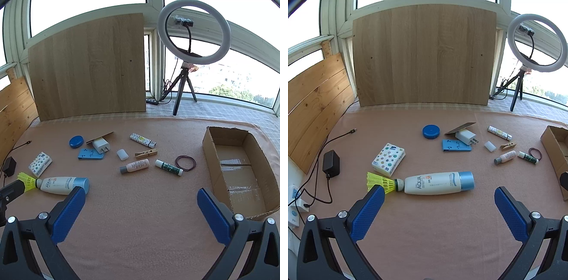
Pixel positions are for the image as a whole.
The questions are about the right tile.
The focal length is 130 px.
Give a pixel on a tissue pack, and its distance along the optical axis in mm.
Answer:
(388, 157), 294 mm

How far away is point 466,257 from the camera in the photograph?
16.1 cm

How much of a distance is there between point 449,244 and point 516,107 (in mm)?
585

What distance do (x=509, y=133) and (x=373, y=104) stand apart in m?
0.537

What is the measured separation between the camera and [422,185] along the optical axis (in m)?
0.249

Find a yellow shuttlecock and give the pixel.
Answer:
[383, 182]

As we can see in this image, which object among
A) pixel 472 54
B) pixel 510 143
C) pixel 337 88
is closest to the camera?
pixel 510 143

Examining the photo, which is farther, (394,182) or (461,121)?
(461,121)

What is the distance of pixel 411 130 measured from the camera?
1.302 ft

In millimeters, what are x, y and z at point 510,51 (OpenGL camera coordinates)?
(358, 412, -410)

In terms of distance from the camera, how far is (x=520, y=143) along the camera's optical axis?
0.342 meters

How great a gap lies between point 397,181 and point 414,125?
0.670 feet

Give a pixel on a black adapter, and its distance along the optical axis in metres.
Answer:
(330, 164), 0.275 metres

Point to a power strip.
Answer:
(294, 205)

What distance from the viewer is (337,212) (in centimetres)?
22.2

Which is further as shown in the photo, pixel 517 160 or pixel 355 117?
pixel 355 117

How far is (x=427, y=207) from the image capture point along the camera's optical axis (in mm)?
239

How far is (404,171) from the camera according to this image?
300 millimetres

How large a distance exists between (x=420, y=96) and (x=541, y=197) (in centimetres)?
51.9

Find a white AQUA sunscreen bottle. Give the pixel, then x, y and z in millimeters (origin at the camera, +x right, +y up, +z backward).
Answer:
(439,182), at (22, -83, -249)

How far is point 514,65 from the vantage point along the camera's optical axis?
0.454 meters

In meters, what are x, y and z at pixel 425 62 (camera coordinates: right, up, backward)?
(-0.015, 0.276, -0.418)
